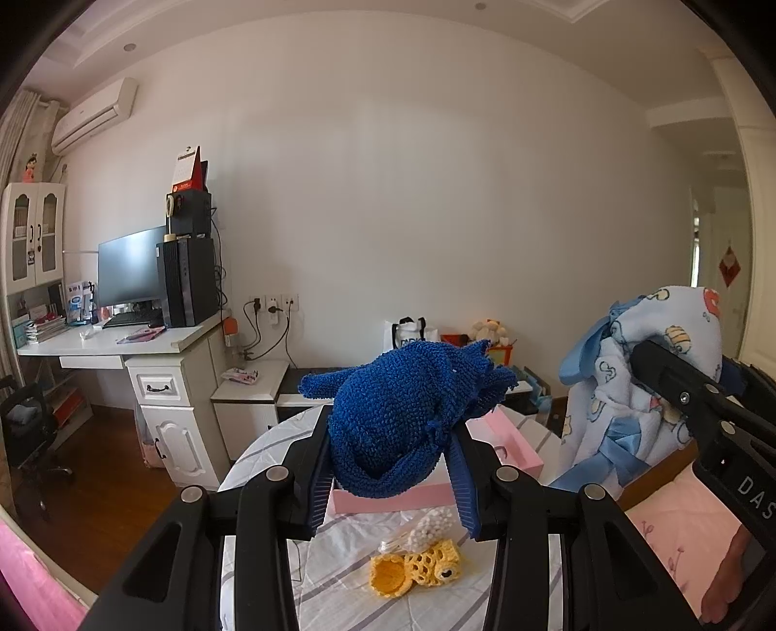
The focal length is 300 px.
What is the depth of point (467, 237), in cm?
147.4
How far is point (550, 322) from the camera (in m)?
1.670
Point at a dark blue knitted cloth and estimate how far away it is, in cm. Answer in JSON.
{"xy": [402, 413], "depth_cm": 9.7}
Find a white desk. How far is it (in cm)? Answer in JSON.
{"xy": [176, 338], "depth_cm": 99.5}
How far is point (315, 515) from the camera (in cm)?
6.7
